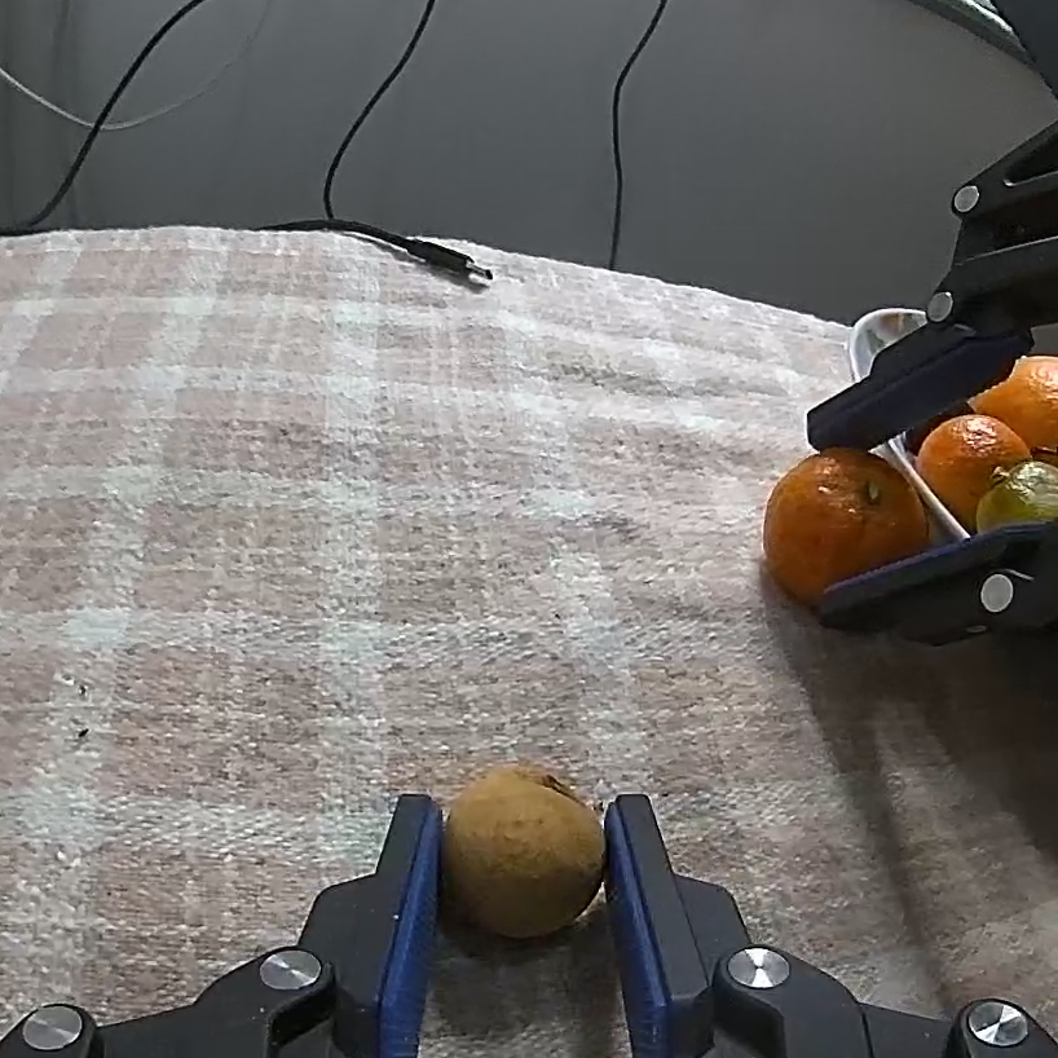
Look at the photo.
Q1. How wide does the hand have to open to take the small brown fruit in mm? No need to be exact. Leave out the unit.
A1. 24

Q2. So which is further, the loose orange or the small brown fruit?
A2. loose orange

